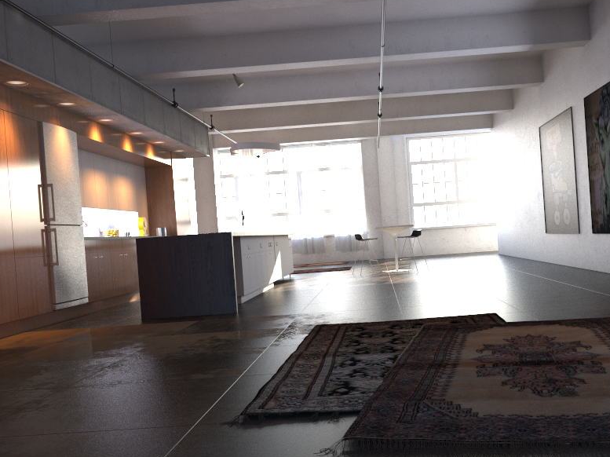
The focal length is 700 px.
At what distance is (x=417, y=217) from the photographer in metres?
21.9

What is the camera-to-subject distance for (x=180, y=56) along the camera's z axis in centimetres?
1074

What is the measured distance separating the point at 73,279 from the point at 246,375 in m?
5.36

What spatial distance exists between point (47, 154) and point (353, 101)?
8957 mm

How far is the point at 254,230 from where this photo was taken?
21960 millimetres

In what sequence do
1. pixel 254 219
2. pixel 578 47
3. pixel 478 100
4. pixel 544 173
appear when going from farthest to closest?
pixel 254 219 → pixel 478 100 → pixel 544 173 → pixel 578 47

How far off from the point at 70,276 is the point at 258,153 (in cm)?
644

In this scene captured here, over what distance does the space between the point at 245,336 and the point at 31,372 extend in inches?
69.5

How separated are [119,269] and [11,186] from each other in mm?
3190

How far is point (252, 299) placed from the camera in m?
10.0

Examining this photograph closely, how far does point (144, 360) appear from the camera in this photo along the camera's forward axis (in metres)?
5.29

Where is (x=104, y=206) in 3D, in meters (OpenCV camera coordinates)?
(-3.32, -0.37, 11.88)

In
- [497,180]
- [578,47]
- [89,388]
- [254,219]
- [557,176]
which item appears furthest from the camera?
[254,219]

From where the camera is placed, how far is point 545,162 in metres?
13.2

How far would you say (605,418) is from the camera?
2.67m

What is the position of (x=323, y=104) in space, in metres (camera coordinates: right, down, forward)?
(0.45, -2.89, 16.33)

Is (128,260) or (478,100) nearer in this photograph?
(128,260)

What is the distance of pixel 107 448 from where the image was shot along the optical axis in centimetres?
298

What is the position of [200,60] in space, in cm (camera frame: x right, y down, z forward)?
(-157, -254, 1071)

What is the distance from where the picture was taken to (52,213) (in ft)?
28.4

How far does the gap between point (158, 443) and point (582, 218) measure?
9.65m

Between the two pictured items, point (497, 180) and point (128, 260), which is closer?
point (128, 260)

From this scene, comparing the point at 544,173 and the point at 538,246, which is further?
the point at 538,246
